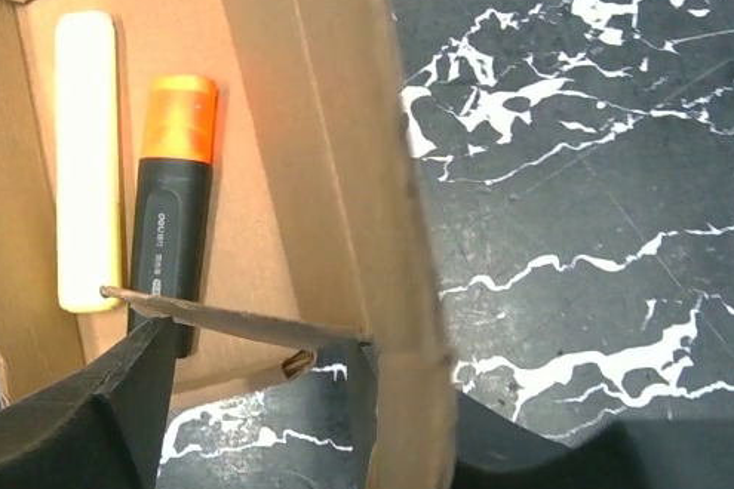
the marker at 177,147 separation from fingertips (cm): 10.7
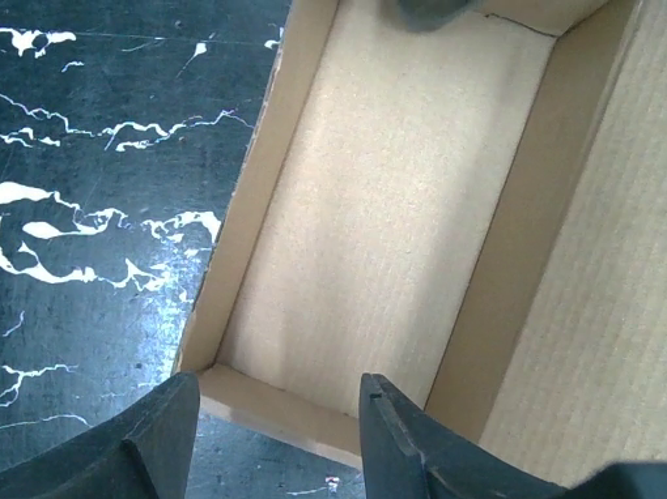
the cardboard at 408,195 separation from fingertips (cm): 11.7
